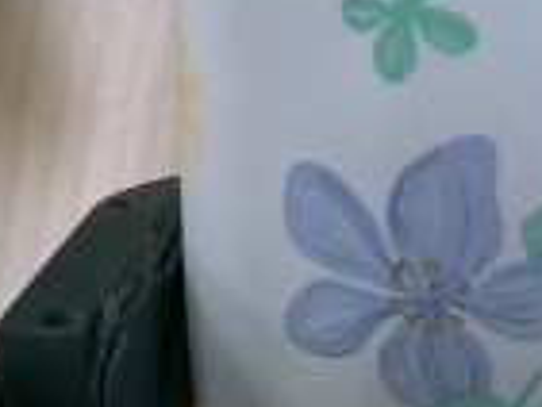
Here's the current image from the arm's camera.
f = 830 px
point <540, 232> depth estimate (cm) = 6
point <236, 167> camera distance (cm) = 7
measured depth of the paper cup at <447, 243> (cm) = 6
